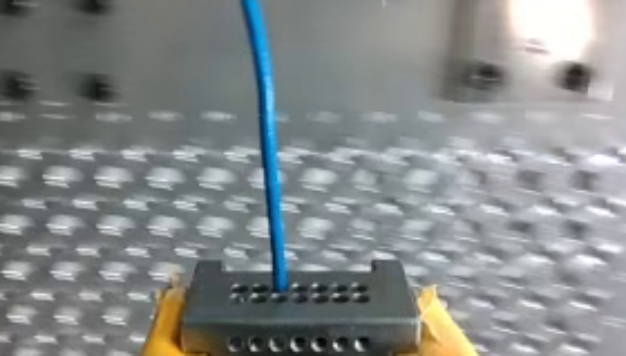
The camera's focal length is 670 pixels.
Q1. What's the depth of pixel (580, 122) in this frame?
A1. Roughly 253 millimeters.

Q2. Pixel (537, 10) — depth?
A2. Roughly 241 millimeters.

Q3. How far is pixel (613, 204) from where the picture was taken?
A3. Roughly 262 millimeters.

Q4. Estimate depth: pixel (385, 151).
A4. Roughly 256 millimeters.

